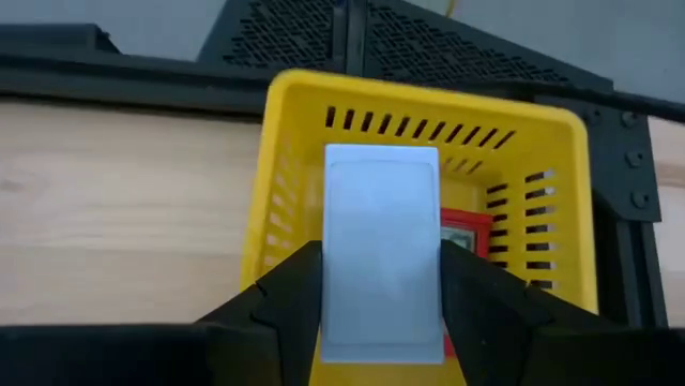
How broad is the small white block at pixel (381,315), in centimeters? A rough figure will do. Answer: 3 cm
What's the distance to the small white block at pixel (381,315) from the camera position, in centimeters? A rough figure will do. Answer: 9 cm
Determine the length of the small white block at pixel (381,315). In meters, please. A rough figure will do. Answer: 0.06 m
